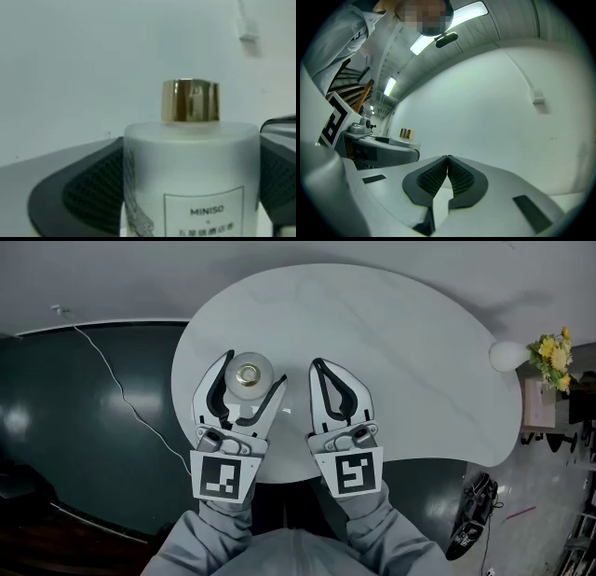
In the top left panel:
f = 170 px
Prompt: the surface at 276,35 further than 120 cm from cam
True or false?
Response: false

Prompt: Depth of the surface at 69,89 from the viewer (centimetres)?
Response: 43.6 cm, roughly.

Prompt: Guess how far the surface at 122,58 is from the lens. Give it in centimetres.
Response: That's 45.3 cm.

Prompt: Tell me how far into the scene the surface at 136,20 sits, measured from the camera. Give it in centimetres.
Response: It's 45.3 cm away.

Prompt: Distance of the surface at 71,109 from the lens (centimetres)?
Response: Estimated at 44.0 cm.

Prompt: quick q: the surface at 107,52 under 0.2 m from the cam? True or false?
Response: false

